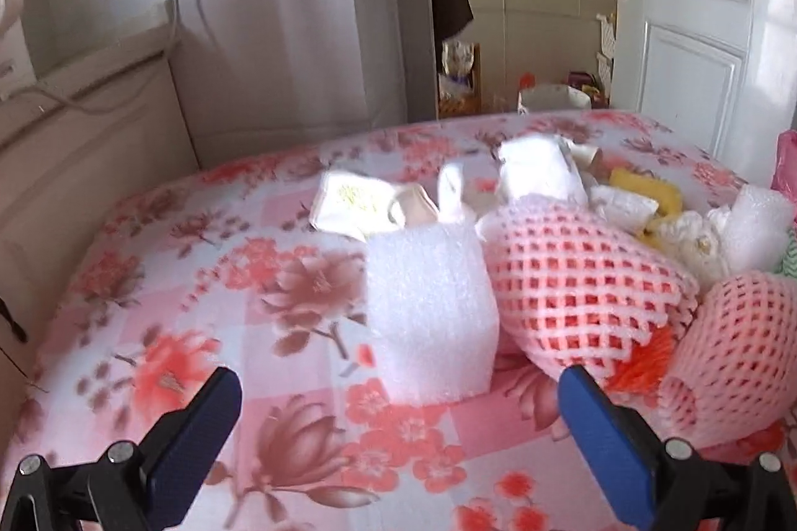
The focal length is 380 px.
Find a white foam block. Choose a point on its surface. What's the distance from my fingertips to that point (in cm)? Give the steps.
Where the fingertips would meet: pixel (399, 363), depth ≈ 13.1 cm
White foam block: pixel (430, 311), depth ≈ 14.8 cm
Forward = object depth - fingertip depth = 14.8 - 13.1 = 1.7 cm
Right of the fingertips ≈ 1.2 cm
Down from the fingertips ≈ -1.6 cm
Distance = √(forward² + right² + down²) = √(1.7² + 1.2² + (-1.6)²) = 2.6 cm
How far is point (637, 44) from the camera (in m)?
1.080
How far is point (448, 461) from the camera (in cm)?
15.9
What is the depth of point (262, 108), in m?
0.499
